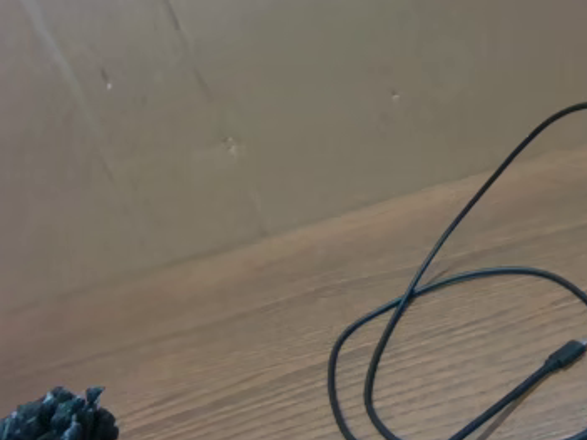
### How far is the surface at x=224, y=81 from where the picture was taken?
approx. 0.600 meters

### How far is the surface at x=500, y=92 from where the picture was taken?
approx. 0.563 meters

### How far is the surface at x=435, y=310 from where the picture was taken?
approx. 0.412 meters

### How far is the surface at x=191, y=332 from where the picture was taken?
approx. 0.532 meters

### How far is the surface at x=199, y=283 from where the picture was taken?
approx. 0.623 meters

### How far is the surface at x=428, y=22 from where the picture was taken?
approx. 0.545 meters

